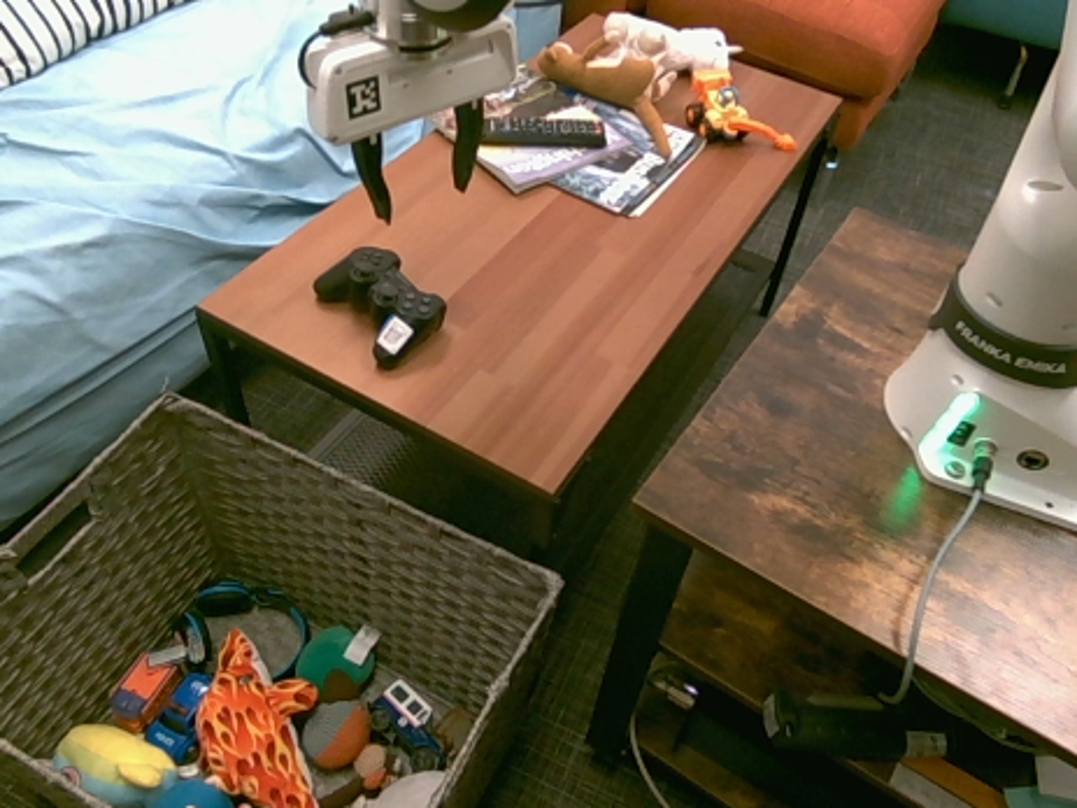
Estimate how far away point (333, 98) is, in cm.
73.1
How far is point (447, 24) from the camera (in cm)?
61.1
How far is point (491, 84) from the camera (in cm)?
82.9
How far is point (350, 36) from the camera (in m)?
0.727
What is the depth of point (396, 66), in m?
0.756
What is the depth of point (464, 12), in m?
0.598
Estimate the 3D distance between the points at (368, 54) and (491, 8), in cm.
16.9
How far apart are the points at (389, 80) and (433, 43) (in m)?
0.052
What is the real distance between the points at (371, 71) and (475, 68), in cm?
10.6
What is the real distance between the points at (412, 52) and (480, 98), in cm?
10.5
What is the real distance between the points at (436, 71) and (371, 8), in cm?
8.2
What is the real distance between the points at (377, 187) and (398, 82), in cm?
9.9
